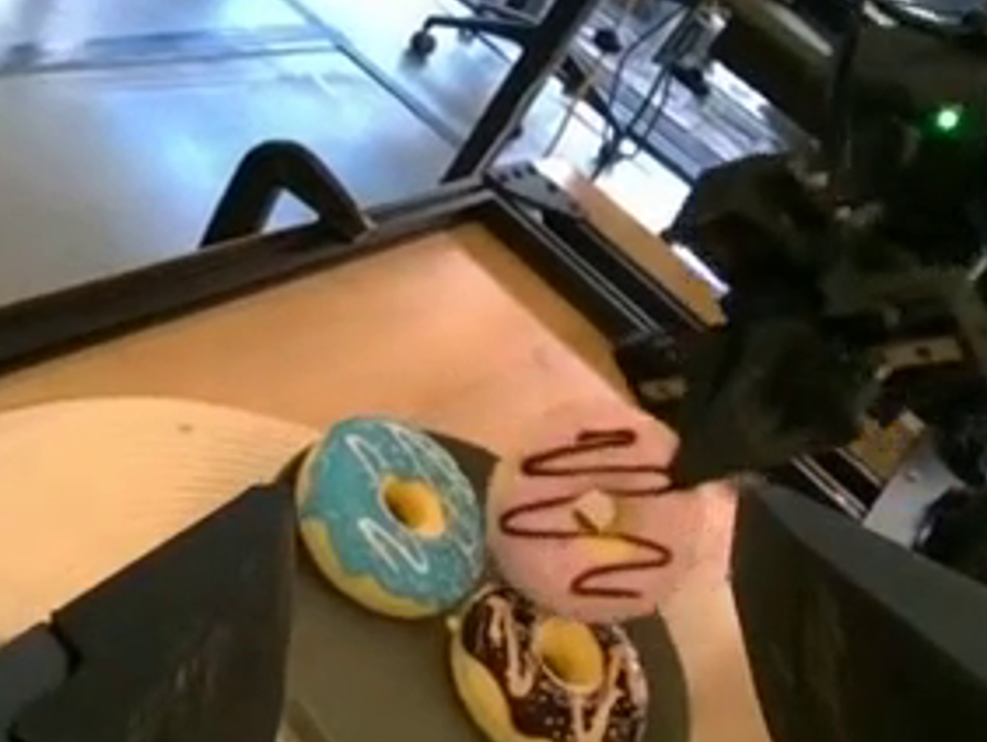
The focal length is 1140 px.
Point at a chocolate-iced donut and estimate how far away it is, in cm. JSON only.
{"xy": [551, 680], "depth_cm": 42.5}
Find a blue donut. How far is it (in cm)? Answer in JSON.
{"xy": [390, 523], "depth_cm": 43.7}
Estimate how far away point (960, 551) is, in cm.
63.4
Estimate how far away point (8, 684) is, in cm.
6.4
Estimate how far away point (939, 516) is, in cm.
66.9
